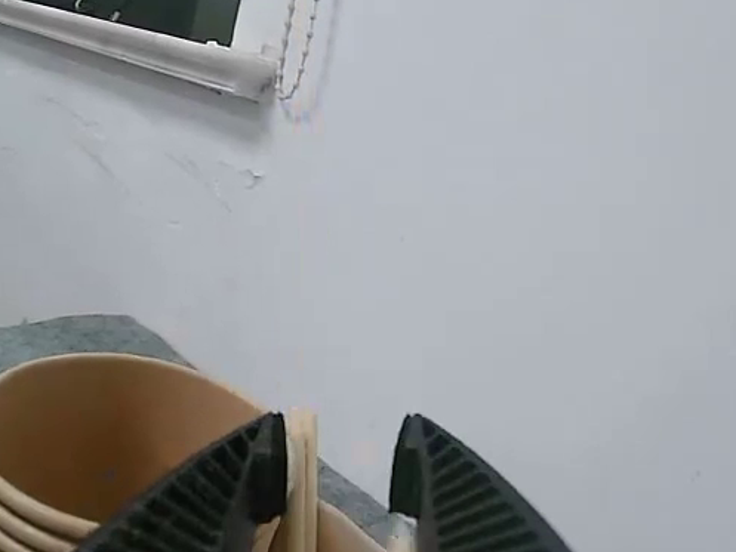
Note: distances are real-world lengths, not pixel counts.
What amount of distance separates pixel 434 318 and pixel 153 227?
335mm

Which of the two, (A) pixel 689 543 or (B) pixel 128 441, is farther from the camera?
(A) pixel 689 543

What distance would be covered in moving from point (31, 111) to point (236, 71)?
38.4 centimetres

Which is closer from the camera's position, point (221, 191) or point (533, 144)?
point (533, 144)

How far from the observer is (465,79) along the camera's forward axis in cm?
43.8

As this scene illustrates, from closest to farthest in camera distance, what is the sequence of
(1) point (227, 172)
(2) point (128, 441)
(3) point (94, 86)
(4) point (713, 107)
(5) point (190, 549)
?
1. (5) point (190, 549)
2. (2) point (128, 441)
3. (4) point (713, 107)
4. (1) point (227, 172)
5. (3) point (94, 86)

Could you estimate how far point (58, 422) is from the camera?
0.594ft

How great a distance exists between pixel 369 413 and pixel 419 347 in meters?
0.069

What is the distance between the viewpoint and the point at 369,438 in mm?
489

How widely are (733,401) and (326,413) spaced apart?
0.279m

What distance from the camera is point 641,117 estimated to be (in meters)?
0.372

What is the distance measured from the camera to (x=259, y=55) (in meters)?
0.557

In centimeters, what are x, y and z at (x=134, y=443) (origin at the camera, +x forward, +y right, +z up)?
(19.8, -7.1, -5.0)

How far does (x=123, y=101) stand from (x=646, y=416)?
0.567 m

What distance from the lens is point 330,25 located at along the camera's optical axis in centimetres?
50.8

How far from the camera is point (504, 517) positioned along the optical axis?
9.6 centimetres

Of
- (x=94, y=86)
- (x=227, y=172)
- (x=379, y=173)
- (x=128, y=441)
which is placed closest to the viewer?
(x=128, y=441)

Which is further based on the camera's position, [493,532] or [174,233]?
[174,233]

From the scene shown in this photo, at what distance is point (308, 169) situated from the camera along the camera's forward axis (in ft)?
1.721

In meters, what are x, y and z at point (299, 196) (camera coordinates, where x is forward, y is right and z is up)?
(0.531, -0.054, 0.063)

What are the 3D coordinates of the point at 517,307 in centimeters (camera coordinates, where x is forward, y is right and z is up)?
(41.6, 9.2, -1.9)

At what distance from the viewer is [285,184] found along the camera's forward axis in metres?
0.540

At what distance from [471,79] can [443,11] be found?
5.2cm
